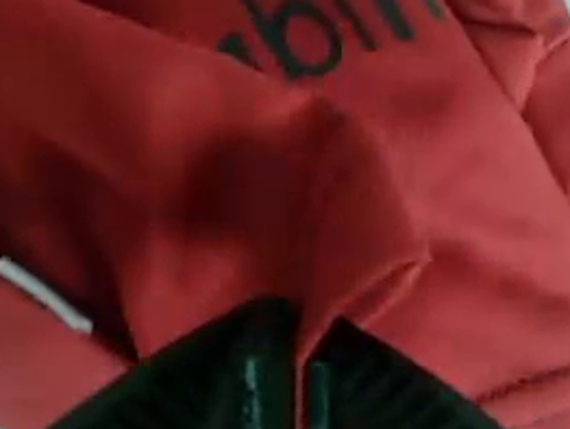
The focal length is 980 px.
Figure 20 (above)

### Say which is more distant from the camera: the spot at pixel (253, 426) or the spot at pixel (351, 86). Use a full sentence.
Between the spot at pixel (351, 86) and the spot at pixel (253, 426), the one that lies farther from the camera is the spot at pixel (351, 86).

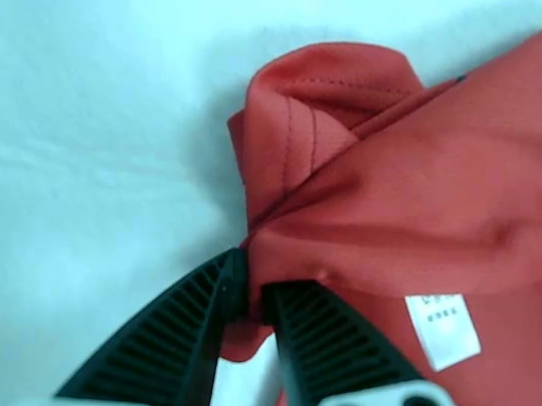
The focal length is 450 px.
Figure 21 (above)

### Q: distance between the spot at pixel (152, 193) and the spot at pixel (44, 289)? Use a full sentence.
From the spot at pixel (152, 193) to the spot at pixel (44, 289) it is 4.7 centimetres.

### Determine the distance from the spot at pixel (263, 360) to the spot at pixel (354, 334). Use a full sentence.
The vector from the spot at pixel (263, 360) to the spot at pixel (354, 334) has a length of 5.8 centimetres.

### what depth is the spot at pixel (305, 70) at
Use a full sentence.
Along the camera's viewing axis, the spot at pixel (305, 70) is 13.0 centimetres out.

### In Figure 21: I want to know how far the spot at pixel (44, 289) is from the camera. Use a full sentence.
The spot at pixel (44, 289) has a depth from the camera of 14.9 centimetres.

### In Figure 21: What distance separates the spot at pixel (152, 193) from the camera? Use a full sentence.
Seen from the camera, the spot at pixel (152, 193) lies at a depth of 14.5 centimetres.

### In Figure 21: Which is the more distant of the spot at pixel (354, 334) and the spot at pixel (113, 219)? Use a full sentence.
Checking the spot at pixel (354, 334) against the spot at pixel (113, 219), the farther from the camera turns out to be the spot at pixel (113, 219).

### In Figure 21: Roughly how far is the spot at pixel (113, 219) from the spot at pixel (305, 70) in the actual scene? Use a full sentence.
The spot at pixel (113, 219) and the spot at pixel (305, 70) sit about 7.6 centimetres from each other.

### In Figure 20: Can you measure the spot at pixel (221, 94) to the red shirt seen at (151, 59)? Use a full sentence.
The spot at pixel (221, 94) and the red shirt seen at (151, 59) are 1.1 centimetres apart.

